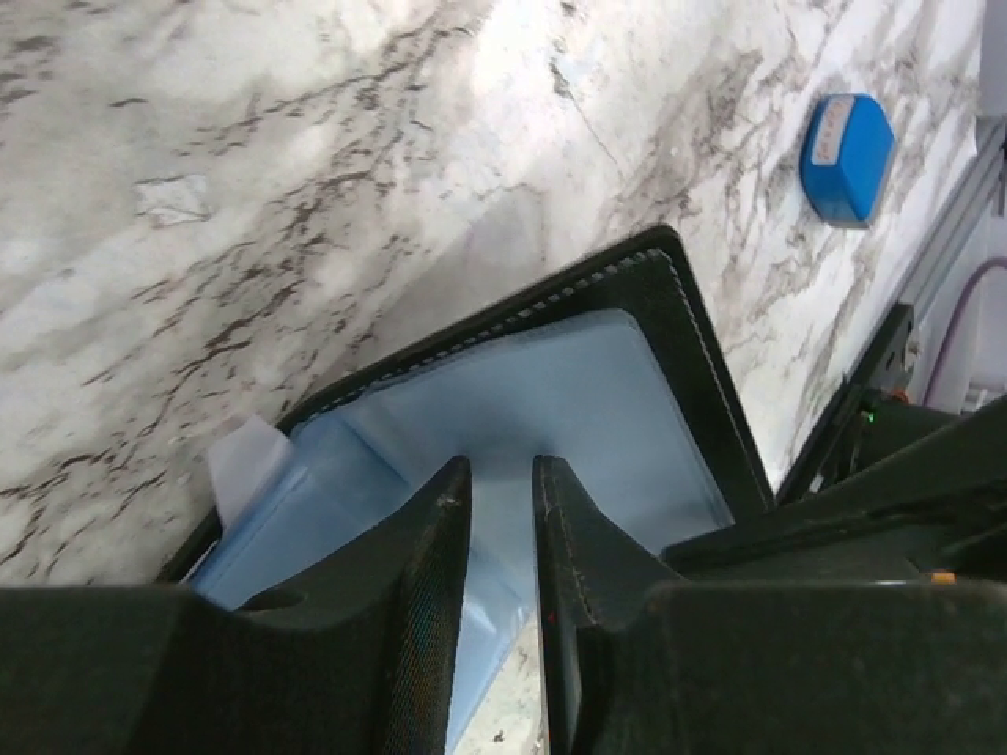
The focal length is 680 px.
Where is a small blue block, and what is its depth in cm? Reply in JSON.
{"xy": [845, 154], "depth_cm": 27.3}
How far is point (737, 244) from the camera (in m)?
0.260
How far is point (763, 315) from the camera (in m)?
0.292
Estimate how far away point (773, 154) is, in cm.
26.5
